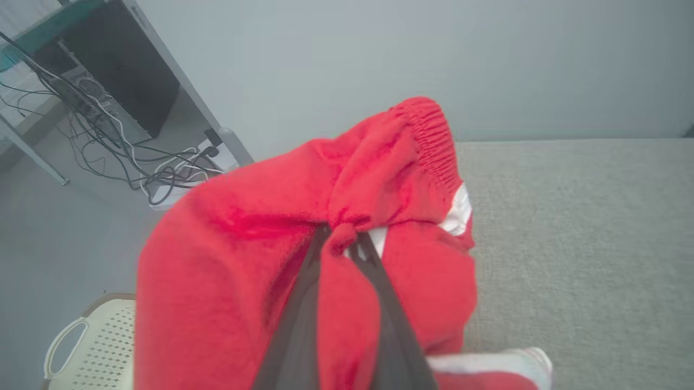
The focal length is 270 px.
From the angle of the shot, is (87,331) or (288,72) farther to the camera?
(87,331)

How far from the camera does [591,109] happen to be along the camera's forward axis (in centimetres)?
44.8

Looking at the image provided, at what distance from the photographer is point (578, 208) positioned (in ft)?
0.64

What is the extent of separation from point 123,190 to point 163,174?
0.21m

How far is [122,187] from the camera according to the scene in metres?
1.06

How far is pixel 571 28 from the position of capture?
1.176 ft

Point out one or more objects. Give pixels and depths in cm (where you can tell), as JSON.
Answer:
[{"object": "computer tower", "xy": [109, 81], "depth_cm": 93.8}, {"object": "cream perforated basket", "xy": [87, 347], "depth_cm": 53.8}, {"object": "garment", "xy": [255, 260]}]

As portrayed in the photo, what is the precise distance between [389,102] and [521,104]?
0.764 ft

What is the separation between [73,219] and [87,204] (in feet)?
0.25

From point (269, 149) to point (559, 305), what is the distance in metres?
0.64

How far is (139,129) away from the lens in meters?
1.10

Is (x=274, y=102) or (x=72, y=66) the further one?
(x=72, y=66)

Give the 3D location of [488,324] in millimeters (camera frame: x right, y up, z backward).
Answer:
(87, -74, -164)

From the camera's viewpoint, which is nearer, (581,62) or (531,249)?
(531,249)

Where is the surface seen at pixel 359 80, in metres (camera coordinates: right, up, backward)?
(0.022, 0.227, -0.480)

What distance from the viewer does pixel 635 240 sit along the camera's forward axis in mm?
171

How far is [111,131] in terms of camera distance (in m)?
1.04

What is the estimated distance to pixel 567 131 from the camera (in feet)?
1.60
